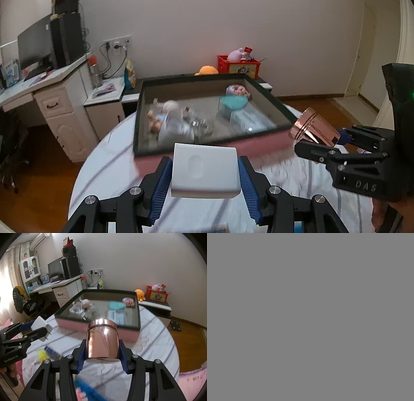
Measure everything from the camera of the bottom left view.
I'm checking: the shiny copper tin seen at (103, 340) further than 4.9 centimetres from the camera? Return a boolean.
True
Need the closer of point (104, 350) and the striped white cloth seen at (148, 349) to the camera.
Point (104, 350)
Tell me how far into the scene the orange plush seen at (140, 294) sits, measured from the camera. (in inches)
36.4 inches
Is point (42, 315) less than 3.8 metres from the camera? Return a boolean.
True
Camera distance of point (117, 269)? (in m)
1.042 metres
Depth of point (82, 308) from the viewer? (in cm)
28.6 centimetres
